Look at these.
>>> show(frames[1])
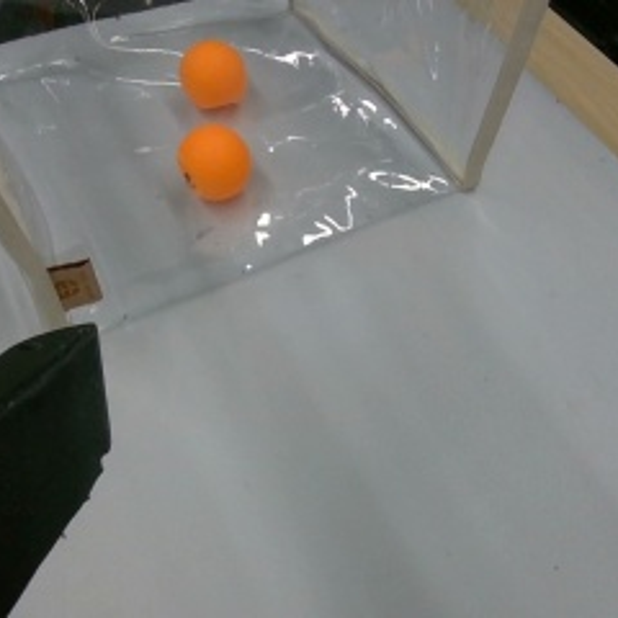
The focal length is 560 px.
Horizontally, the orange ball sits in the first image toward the left.
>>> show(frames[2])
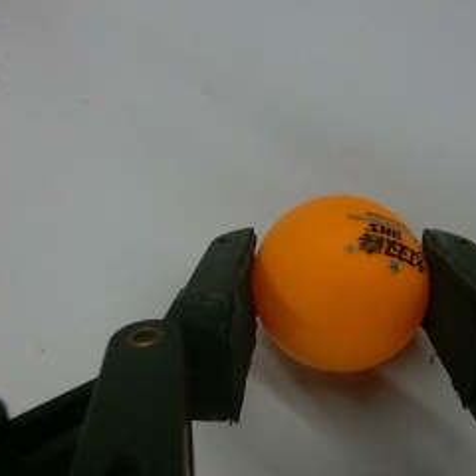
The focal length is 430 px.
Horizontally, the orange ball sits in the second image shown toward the right.
